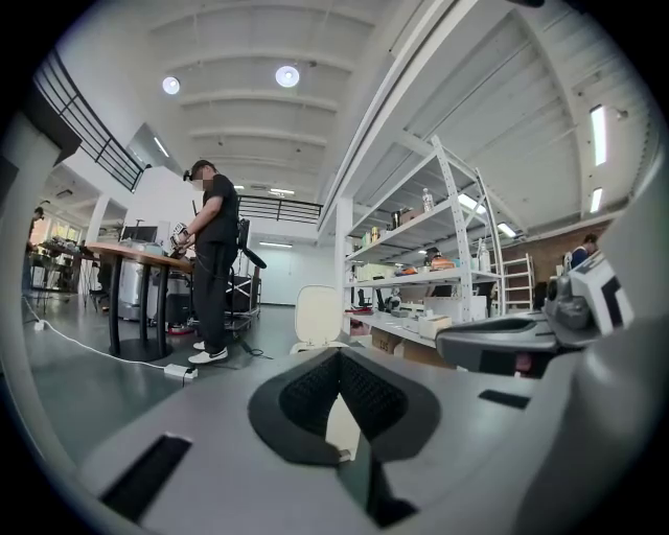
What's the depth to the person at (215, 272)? About 3.5 feet
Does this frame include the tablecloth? No
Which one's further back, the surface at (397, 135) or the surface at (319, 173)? The surface at (319, 173)
